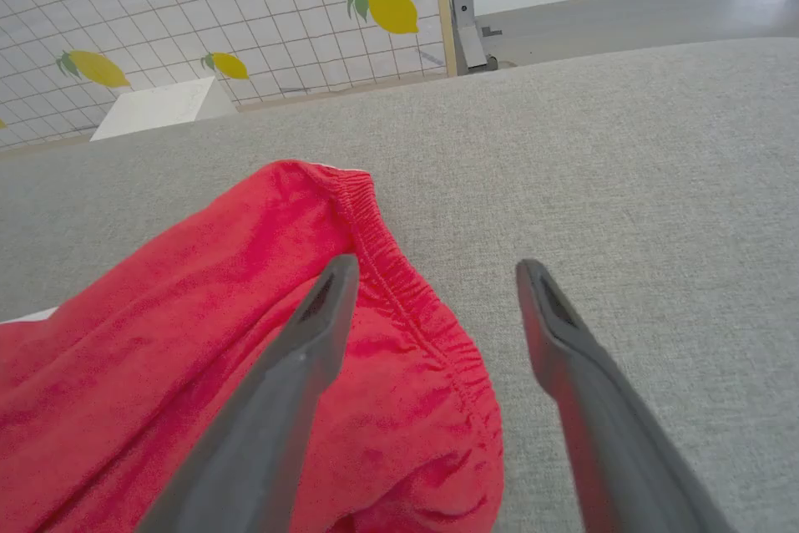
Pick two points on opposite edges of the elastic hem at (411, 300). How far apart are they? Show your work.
True size: about 14.9 cm
Opposite edges: (328, 166), (502, 446)
Size in the image = sqrt((502 - 328)^2 + (446 - 166)^2) = 330 px
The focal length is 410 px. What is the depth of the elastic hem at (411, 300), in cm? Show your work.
Depth = focal length * true size / size in the image = 410 * 14.9 / 330 = 18.5 cm
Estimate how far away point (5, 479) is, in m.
0.151
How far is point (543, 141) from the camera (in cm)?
25.1
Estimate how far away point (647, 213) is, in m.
0.207
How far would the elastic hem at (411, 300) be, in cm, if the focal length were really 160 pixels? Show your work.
Depth = focal length * true size / size in the image = 160 * 14.9 / 330 = 7.2 cm
